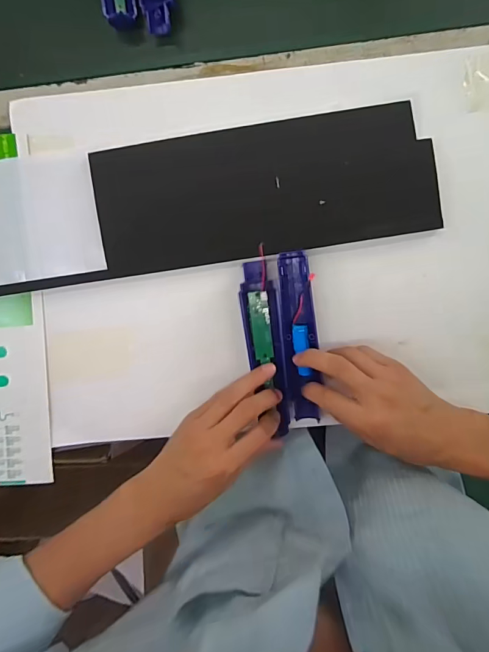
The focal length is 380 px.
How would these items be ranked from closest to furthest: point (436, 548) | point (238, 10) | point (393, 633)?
1. point (393, 633)
2. point (436, 548)
3. point (238, 10)

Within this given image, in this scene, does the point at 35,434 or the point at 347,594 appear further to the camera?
the point at 35,434

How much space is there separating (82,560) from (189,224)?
1.051 ft

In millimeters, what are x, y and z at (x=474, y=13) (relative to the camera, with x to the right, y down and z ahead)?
(238, -323, 339)

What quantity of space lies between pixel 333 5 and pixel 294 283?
0.343 m

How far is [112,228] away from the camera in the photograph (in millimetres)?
398

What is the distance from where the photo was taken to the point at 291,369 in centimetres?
39.1

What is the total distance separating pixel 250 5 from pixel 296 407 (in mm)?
478

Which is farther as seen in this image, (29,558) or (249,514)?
(249,514)

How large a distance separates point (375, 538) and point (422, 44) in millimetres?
457

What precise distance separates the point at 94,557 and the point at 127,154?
37.3cm

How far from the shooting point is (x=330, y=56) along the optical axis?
35.3cm

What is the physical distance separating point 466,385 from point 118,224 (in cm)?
43.2

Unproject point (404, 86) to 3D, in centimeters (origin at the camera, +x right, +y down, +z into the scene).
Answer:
(15.9, -23.8, 34.0)

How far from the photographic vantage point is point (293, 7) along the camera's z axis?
415mm

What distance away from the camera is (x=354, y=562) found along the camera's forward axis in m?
0.315

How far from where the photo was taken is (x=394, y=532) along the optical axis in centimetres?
32.0

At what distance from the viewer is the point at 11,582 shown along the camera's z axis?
360mm

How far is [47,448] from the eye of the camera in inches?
17.17

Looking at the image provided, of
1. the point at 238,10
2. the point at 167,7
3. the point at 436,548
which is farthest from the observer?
the point at 238,10

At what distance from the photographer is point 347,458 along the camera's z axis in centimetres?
43.2

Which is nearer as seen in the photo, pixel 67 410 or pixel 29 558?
pixel 29 558

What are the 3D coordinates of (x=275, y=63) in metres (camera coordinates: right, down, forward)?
(0.032, -0.272, 0.359)
